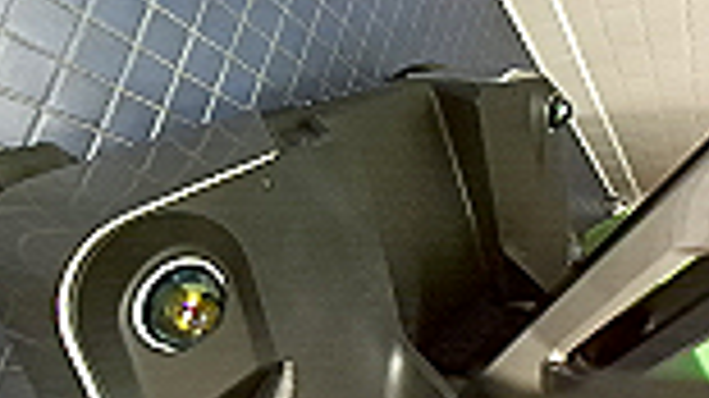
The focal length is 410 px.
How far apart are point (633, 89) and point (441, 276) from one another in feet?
4.056

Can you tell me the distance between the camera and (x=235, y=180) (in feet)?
0.872

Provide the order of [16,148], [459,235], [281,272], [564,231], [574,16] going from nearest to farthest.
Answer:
1. [281,272]
2. [16,148]
3. [459,235]
4. [564,231]
5. [574,16]

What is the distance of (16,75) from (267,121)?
24.7cm

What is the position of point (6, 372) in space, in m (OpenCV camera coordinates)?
(-0.364, 0.182, 0.406)

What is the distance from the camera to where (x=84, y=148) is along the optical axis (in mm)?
422

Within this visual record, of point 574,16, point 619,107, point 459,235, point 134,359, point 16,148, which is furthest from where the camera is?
point 619,107

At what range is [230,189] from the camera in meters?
0.263

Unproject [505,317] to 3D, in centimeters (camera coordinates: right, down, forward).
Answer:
(17.7, 14.0, 48.0)

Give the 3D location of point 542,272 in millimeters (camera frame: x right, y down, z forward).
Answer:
(254, 99, 557)

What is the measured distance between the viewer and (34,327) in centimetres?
22.1

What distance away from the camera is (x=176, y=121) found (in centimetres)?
48.0

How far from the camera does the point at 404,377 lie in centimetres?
35.6

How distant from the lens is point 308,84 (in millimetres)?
601

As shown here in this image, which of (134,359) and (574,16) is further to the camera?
(574,16)

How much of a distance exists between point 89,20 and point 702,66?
4.767 ft

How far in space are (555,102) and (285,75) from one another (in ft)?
1.245

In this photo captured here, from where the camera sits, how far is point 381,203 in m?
0.419

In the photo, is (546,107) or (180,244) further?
(546,107)

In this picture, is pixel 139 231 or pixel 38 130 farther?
pixel 38 130

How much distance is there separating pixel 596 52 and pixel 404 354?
1.201 meters

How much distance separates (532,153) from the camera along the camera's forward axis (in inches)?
22.34

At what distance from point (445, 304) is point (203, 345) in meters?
0.317
